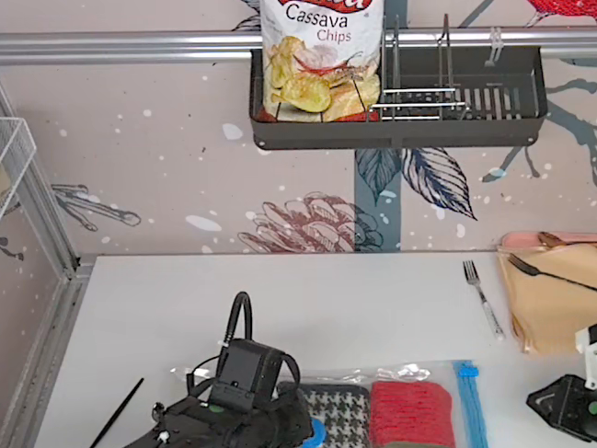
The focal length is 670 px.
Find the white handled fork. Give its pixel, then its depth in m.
(497, 330), 1.114 m
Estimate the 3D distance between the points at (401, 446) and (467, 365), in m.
0.195
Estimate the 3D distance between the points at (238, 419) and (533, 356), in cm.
56.4
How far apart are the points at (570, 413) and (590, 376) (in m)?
0.053
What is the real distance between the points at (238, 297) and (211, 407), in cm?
14.3
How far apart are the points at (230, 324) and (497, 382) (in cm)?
48.5
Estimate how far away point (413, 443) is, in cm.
94.5
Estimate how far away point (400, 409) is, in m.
0.972
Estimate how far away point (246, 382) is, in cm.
72.2
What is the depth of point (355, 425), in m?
0.965
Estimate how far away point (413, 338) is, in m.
1.100
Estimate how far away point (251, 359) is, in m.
0.730
